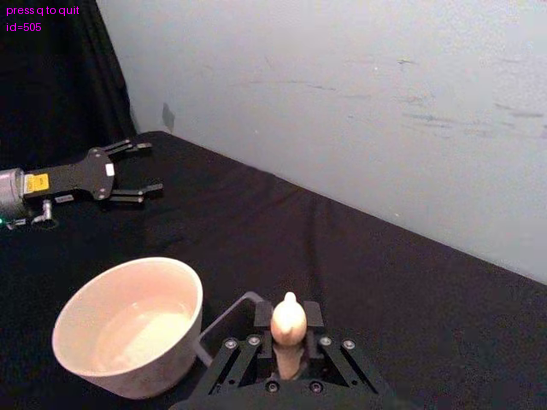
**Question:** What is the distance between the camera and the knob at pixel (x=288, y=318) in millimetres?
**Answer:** roughly 140 millimeters

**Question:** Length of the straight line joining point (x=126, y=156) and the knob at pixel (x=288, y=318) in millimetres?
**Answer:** roughly 380 millimeters

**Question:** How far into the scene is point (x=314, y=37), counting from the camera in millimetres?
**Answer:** roughly 445 millimeters

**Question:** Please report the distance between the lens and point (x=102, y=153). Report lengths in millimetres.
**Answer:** roughly 422 millimeters

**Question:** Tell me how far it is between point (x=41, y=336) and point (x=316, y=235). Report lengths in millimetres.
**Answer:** roughly 351 millimeters

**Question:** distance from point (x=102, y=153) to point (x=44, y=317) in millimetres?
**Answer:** roughly 207 millimeters

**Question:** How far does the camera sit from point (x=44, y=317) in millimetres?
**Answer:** roughly 392 millimeters

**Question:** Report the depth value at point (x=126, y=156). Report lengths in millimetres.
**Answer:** roughly 444 millimeters

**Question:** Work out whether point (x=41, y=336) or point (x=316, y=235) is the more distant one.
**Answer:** point (x=316, y=235)

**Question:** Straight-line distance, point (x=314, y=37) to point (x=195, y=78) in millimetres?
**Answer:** roughly 326 millimeters

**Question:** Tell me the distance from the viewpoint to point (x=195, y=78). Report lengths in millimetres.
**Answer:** roughly 688 millimeters

